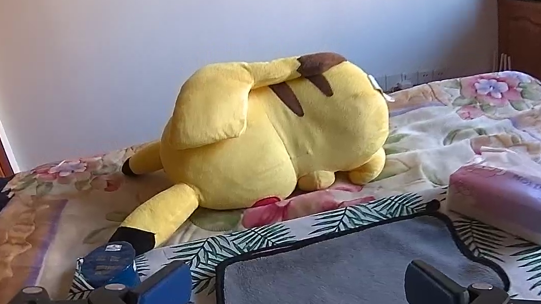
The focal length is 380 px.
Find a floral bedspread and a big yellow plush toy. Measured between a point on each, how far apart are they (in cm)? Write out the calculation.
Floral bedspread: pixel (64, 207), depth ≈ 62.0 cm
Big yellow plush toy: pixel (250, 132), depth ≈ 57.1 cm
Difference across the image ≈ 39.6 cm
Depth difference = 62.0 − 57.1 = 4.9 cm
Total distance = √(difference across the image² + depth difference²) = √(39.6² + 4.9²) = 39.9 cm
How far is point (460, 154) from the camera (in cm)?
68.7
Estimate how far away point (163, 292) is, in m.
0.119
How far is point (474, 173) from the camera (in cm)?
48.0
